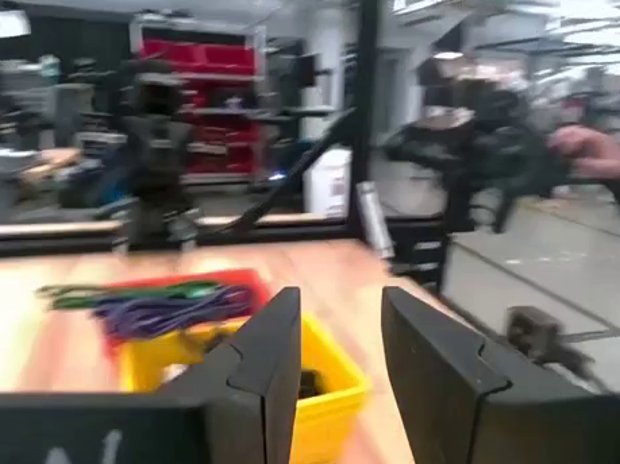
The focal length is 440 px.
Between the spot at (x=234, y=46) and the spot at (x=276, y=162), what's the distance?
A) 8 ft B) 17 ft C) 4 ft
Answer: C)
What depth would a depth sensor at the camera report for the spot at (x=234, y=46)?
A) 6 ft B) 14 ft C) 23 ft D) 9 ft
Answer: B)
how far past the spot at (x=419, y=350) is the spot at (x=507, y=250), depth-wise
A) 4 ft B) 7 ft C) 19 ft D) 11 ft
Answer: D)
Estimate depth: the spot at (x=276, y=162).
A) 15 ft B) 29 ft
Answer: A)
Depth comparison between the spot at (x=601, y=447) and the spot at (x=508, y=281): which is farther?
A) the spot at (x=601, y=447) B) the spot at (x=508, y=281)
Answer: B)
